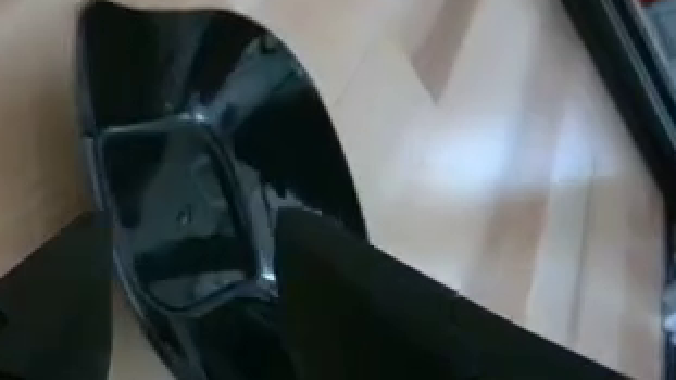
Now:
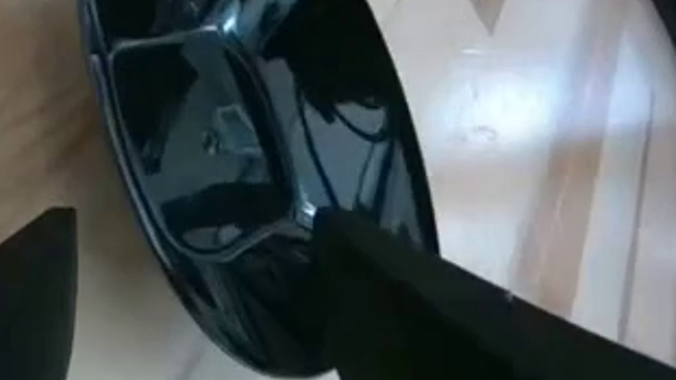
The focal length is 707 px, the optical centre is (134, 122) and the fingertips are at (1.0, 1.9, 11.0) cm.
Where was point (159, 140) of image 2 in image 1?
[140, 209]
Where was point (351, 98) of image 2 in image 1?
[302, 180]
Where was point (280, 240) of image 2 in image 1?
[242, 301]
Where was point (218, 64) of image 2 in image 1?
[192, 147]
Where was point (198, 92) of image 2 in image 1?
[175, 171]
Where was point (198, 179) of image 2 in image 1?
[167, 247]
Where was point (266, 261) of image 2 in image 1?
[229, 318]
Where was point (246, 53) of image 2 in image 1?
[216, 138]
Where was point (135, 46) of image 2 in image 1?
[121, 131]
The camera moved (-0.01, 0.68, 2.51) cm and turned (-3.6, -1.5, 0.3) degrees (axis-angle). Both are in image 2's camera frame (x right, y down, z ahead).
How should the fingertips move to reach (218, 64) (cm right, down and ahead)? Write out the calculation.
Same point in image 1: (192, 147)
Lens distortion: small
Corrected for the turn = (192, 147) rotated by (3.6, 1.5, -0.3) degrees = (211, 102)
Parallax in y = 102 - 64 = 38 px
Pixels from centre = 102 - 122 = -20 px
Depth = (focal length * move down - pixels from centre * move ahead) / parallax = (707 * 0.68 - (-20) * 2.51) / 38 = (480.76 - (-50.2)) / 38 = 530.96 / 38 = 14.0 cm
Right of the camera = (x - centre x) * depth / focal length = (218 - 134) * 14.0 / 707 = 1.7 cm
Down from the camera = (y - centre y) * depth / focal length = (64 - 122) * 14.0 / 707 = -1.1 cm
From the fingertips = (right, down, depth) - fingertips = (1.7, -1.1, 14.0) - (1.0, 1.9, 11.0) = (0.7, -3.0, 3.0) cm
Is that point where the fingertips would close? no
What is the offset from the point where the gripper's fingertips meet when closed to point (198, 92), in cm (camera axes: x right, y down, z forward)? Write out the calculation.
Same point in image 1: (175, 171)
Lens distortion: small
Corrected for the turn = (175, 171) rotated by (3.6, 1.5, -0.3) degrees = (194, 126)
Parallax in y = 126 - 92 = 34 px
Pixels from centre = 126 - 122 = 4 px
Depth = (focal length * move down - pixels from centre * move ahead) / parallax = (707 * 0.68 - 4 * 2.51) / 34 = (480.76 - 10.04) / 34 = 470.72 / 34 = 13.8 cm
Right of the camera = (x - centre x) * depth / focal length = (198 - 134) * 13.8 / 707 = 1.2 cm
Down from the camera = (y - centre y) * depth / focal length = (92 - 122) * 13.8 / 707 = -0.6 cm
From the fingertips = (right, down, depth) - fingertips = (1.2, -0.6, 13.8) - (1.0, 1.9, 11.0) = (0.2, -2.5, 2.8) cm
Is that point where the fingertips would close? no
